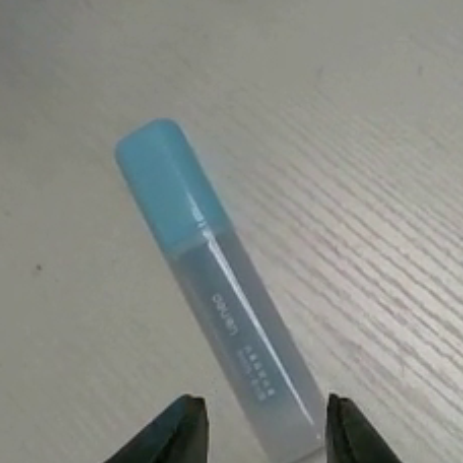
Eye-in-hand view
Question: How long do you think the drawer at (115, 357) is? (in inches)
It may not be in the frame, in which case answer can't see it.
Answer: can't see it

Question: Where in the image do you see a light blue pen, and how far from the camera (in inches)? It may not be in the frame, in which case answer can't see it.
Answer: (218, 293), 10.0 in

